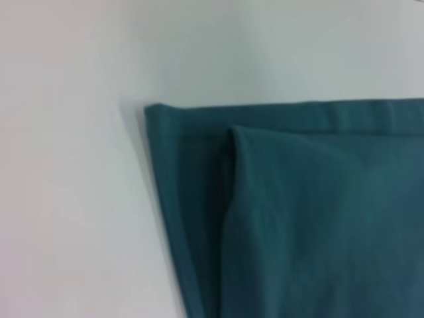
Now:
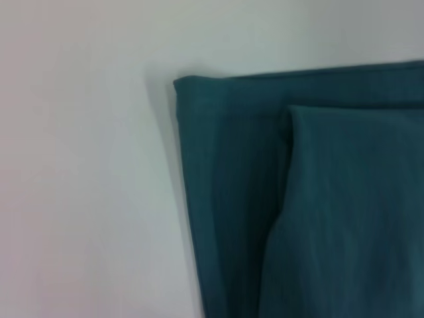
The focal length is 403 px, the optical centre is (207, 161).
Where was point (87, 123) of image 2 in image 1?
[78, 138]
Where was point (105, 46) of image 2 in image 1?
[90, 80]
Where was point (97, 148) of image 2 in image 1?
[87, 157]
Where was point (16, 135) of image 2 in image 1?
[21, 145]
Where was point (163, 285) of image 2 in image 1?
[145, 265]
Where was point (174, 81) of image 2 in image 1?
[144, 108]
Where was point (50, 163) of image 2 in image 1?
[49, 168]
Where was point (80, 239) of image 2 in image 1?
[77, 229]
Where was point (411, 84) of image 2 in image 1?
[308, 118]
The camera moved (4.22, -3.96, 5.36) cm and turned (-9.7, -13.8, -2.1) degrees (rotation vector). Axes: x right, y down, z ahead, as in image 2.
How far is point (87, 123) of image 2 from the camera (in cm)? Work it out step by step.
Same point in image 1: (78, 138)
Lens distortion: small
Corrected for the turn = (78, 138) rotated by (9.7, 13.8, 2.1) degrees = (180, 68)
Parallax in x = 180 − 87 = 93 px
Pixels from centre = 180 − 207 = -27 px
Depth = (focal length × move right − pixels from centre × move ahead) / parallax = (403 × 4.22 − (-27) × 5.36) / 93 = (1700.66 − (-144.72)) / 93 = 1845.38 / 93 = 19.8 cm
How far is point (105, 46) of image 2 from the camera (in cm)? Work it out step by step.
Same point in image 1: (90, 80)
Lens distortion: small
Corrected for the turn = (90, 80) rotated by (9.7, 13.8, 2.1) degrees = (191, 8)
Parallax in x = 191 − 105 = 86 px
Pixels from centre = 191 − 207 = -16 px
Depth = (focal length × move right − pixels from centre × move ahead) / parallax = (403 × 4.22 − (-16) × 5.36) / 86 = (1700.66 − (-85.76)) / 86 = 1786.42 / 86 = 20.8 cm
